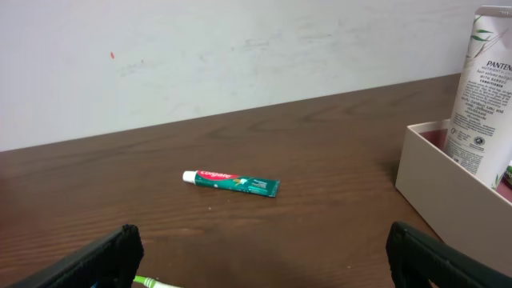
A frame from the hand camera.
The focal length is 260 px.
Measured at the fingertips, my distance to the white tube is 22.9 cm.
